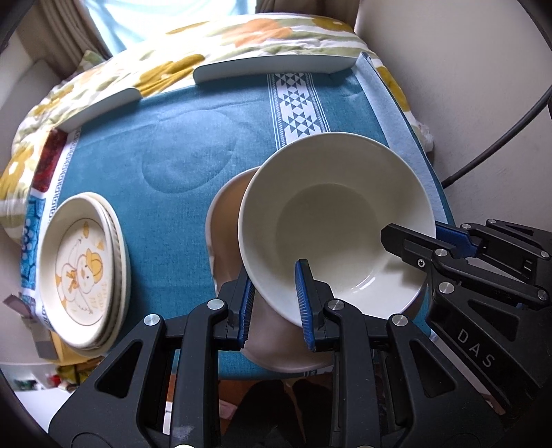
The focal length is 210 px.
Operator: In three-dimensional space, how far apart are the spot at (122,246) and the spot at (396,198)? (in centimeters) Digits only.
Robot: 22.3
Operator: What's the distance to the spot at (122,246) from the camera position? (in centimeters) Digits only.
Robot: 14.9
Operator: Checking: how far is the spot at (371,287) from my camera right now? (in centimeters) Digits only.
Robot: 12.8
Operator: What's the range from the camera to the spot at (396,198)? (in centimeters) Digits only.
Robot: 13.0
Operator: I'm trying to figure out if the spot at (262,202) or the spot at (157,51) is closer to the camera. Which?
Robot: spot at (262,202)
Operator: Please tell me the depth of the spot at (119,156) as seen from the camera. (in centimeters) Digits only.
Robot: 22.7
Operator: Q: distance between the spot at (425,199) and the spot at (262,202)? (in centimeters) Digits only.
Robot: 10.6
Operator: Quick check: how far is the spot at (119,156) from the spot at (371,287)? (in centimeters) Digits only.
Robot: 32.4
